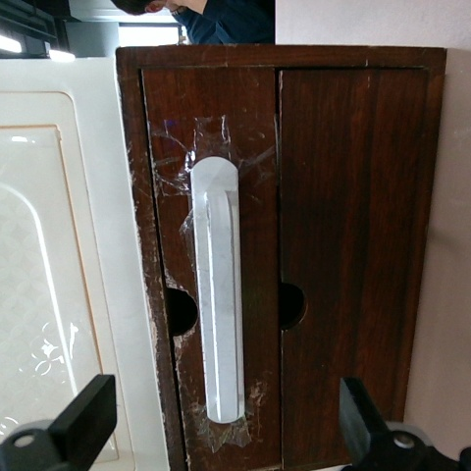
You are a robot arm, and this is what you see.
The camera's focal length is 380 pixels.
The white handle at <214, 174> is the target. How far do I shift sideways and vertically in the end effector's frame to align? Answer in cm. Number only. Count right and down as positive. (-1.2, -8.1)
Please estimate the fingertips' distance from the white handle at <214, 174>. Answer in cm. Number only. 12.2
